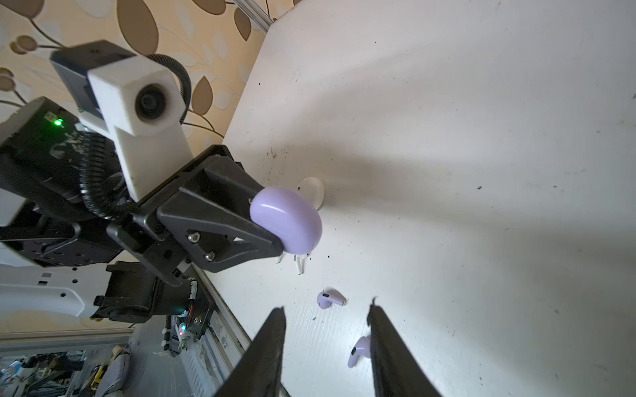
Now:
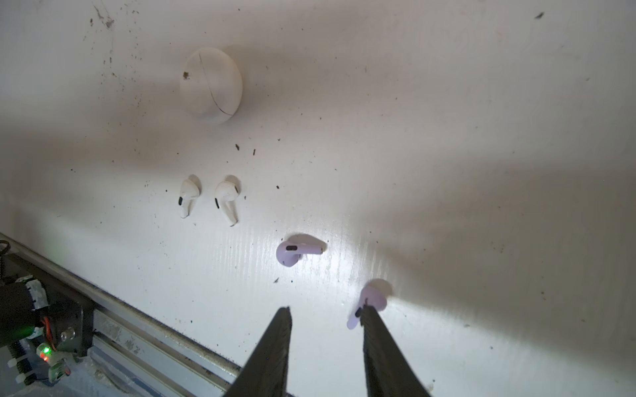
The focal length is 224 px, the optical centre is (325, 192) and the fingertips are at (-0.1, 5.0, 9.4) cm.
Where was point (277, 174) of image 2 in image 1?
[330, 248]
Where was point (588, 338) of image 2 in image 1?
out of view
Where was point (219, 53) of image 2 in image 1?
[316, 180]
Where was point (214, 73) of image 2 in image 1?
[311, 190]
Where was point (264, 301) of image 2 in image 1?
[304, 331]
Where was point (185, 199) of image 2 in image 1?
[280, 252]
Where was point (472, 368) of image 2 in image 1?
out of view
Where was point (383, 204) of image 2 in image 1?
[383, 281]
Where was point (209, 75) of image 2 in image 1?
[308, 191]
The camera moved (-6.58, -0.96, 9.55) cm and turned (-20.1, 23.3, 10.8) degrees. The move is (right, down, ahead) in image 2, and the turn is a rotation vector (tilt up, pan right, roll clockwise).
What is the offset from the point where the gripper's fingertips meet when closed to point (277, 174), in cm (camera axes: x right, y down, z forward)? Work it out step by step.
Match in image 1: (330, 248)
Lens distortion: small
Without the rotation = (330, 248) rotated by (20.1, -23.3, -10.8) degrees = (239, 176)
Disparity in x = 239 − 277 = -38 px
Pixels from centre = 239 − 325 = -86 px
Depth = (focal length × move right − pixels from centre × move ahead) / disparity = (224 × (-6.58) − (-86) × 9.55) / (-38) = (-1473.92 − (-821.3)) / (-38) = -652.62 / (-38) = 17.2 cm
Right of the camera = (x − centre x) × depth / focal length = (277 − 325) × 17.2 / 224 = -3.7 cm
Down from the camera = (y − centre y) × depth / focal length = (174 − 192) × 17.2 / 224 = -1.4 cm
From the fingertips = (right, down, depth) − fingertips = (-3.7, -1.4, 17.2) − (-0.1, 5.0, 9.4) = (-3.6, -6.4, 7.8) cm
If I closed now, would that point be between the fingertips? no
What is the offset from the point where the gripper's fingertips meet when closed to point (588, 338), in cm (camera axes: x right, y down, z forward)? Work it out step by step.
Match in image 1: out of view, so can't triangulate
Depth by eye ≈ 10.7 cm
Right of the camera ≈ 12.6 cm
Down from the camera ≈ 6.6 cm
From the fingertips = (right, down, depth) − fingertips = (12.6, 6.6, 10.7) − (-0.1, 5.0, 9.4) = (12.7, 1.6, 1.3) cm
If I closed now, would that point be between the fingertips? no
